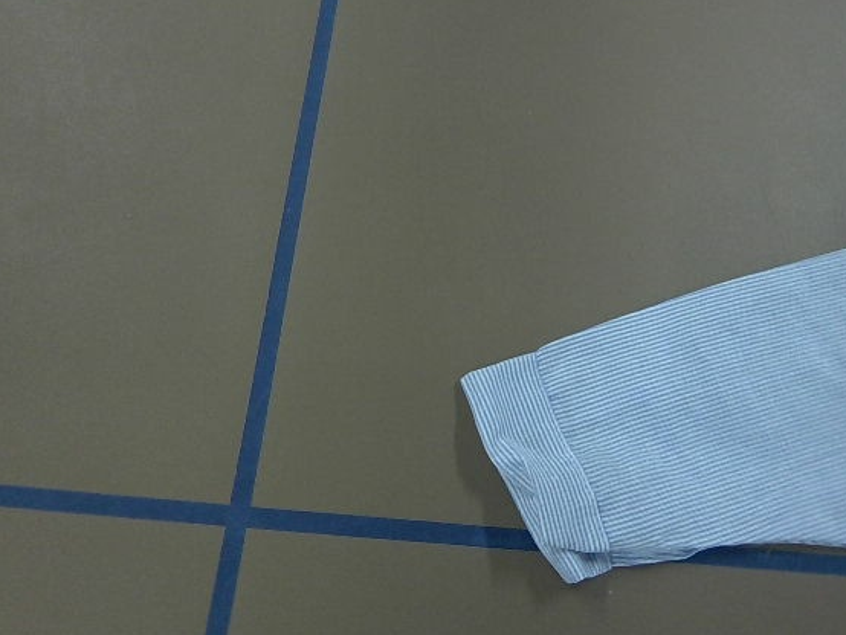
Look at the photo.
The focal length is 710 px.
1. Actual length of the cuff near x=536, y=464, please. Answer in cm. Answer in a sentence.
The object referred to as the cuff near x=536, y=464 is roughly 11.3 centimeters long.
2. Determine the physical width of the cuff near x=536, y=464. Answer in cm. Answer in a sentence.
The width across the cuff near x=536, y=464 works out to 3.8 centimeters.
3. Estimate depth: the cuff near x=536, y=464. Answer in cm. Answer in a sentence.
The camera sees the cuff near x=536, y=464 at a depth of 35.2 centimeters.
